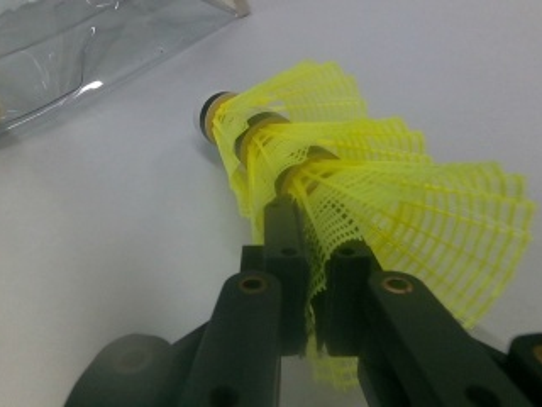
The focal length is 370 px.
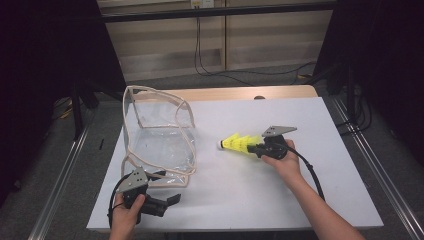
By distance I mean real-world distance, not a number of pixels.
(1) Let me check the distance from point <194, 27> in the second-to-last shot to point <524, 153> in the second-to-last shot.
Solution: 23 cm
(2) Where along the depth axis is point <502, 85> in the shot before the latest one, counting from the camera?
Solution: 19 cm
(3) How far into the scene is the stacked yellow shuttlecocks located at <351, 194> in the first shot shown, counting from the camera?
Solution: 10 cm
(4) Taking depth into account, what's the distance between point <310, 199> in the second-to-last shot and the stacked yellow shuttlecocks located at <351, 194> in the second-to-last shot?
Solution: 1 cm
